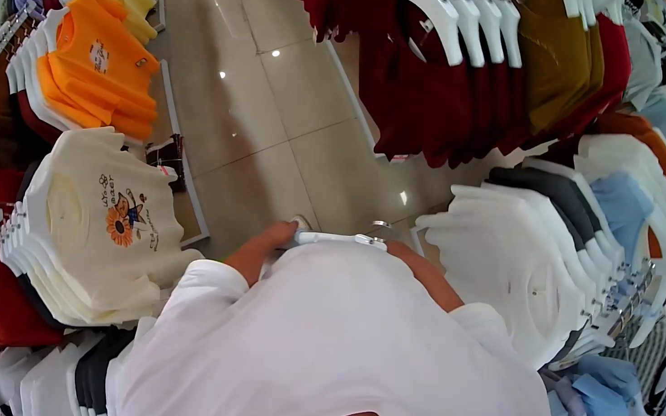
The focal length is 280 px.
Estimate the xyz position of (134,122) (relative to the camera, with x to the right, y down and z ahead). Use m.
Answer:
(-0.680, -0.292, 0.743)

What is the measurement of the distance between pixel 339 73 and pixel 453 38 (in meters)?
1.093

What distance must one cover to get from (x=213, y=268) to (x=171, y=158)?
3.695 feet

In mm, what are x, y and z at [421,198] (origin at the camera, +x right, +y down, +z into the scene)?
(455, -45, 1371)

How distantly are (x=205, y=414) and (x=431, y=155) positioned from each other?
596mm

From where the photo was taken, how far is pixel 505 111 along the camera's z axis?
0.431 metres

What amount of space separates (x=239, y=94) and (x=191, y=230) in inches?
30.23

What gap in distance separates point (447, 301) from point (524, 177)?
27.9cm

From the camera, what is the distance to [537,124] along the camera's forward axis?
0.435 m

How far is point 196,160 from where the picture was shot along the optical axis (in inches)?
50.80

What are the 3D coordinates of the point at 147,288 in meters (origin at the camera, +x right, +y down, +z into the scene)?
(-0.412, 0.184, 0.501)

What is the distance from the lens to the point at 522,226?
1.293ft

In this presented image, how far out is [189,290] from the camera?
346 millimetres

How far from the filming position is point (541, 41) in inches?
13.25

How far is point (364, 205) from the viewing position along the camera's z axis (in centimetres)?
141.9

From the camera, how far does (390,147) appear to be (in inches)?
31.51

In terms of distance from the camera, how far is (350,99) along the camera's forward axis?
136.8cm
